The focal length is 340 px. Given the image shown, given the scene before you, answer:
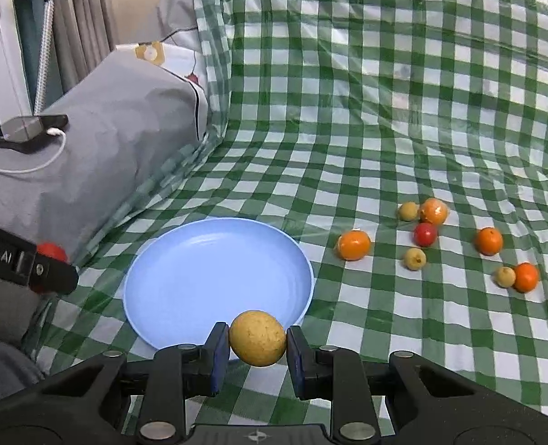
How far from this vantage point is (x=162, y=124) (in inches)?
19.98

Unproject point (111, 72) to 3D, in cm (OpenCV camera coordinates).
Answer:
(-27.0, -26.2, 48.9)

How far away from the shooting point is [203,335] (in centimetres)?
30.3

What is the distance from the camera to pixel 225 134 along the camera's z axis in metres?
0.63

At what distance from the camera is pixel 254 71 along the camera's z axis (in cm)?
62.8

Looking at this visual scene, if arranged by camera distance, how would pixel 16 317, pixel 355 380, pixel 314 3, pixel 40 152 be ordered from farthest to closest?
pixel 314 3 → pixel 40 152 → pixel 16 317 → pixel 355 380

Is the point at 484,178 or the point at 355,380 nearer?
the point at 355,380

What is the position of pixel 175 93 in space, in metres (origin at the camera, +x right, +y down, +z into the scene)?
(-0.164, -0.223, 0.532)

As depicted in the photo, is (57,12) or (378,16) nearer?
(378,16)

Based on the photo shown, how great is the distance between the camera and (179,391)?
68 millimetres

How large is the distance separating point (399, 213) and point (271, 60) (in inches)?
15.43

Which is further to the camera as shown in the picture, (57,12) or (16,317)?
(57,12)

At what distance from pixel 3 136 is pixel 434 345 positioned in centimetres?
56.9

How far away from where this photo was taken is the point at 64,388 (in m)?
0.07

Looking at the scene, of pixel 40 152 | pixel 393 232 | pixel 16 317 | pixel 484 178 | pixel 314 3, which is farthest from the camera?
pixel 314 3

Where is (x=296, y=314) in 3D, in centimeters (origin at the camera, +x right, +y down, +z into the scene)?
(2.2, 8.5, 30.7)

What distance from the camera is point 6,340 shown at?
265mm

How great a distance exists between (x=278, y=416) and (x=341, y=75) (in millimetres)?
575

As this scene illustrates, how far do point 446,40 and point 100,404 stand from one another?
2.278 ft

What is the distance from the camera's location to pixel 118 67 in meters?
0.50

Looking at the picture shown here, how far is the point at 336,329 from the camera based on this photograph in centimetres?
30.9

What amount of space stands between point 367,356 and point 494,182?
41.7 cm

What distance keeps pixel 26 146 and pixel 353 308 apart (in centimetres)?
41.3
